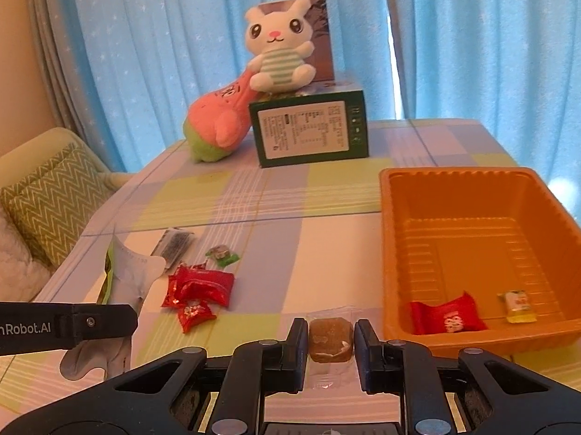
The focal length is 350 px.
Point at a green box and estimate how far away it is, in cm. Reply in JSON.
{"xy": [314, 124], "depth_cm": 58.0}
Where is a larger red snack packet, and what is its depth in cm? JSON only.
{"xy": [453, 316], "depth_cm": 28.6}
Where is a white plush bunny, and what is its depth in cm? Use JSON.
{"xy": [278, 38], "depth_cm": 52.3}
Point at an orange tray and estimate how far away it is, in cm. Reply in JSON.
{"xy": [487, 232], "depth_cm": 41.2}
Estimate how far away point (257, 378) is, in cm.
7.6
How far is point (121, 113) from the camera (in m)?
1.17
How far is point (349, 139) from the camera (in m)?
0.60
